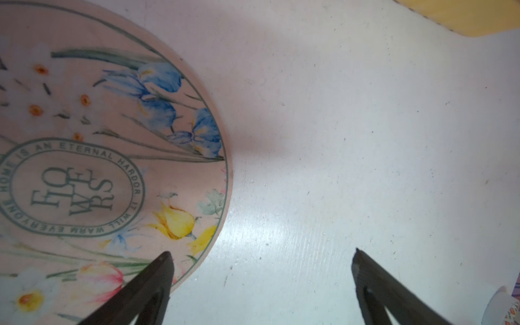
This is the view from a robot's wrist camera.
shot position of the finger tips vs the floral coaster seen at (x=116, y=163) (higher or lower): lower
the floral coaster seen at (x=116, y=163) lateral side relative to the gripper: left
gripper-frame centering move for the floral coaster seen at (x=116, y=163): left 84 millimetres, up 39 millimetres
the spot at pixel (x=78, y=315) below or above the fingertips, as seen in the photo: below
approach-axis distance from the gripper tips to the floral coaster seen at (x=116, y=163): 32 millimetres
